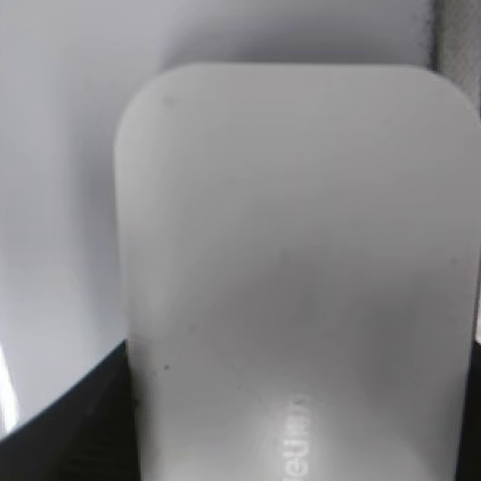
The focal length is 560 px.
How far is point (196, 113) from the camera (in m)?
0.089
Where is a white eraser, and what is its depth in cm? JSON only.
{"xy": [299, 296], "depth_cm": 9.6}
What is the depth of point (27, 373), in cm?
15.1
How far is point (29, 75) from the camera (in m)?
0.124
